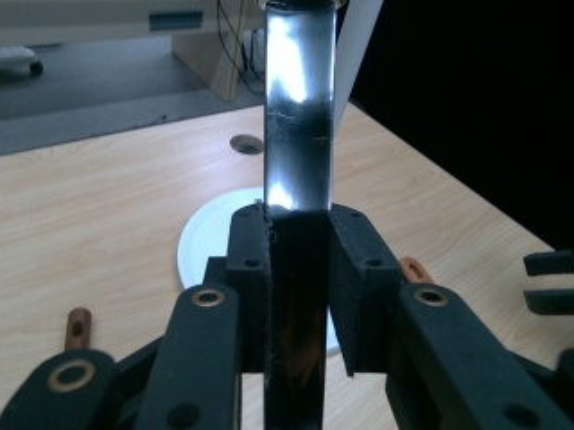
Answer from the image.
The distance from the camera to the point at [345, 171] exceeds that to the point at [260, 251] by 18 inches.
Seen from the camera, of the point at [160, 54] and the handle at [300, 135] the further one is the point at [160, 54].
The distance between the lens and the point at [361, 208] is 20 inches.
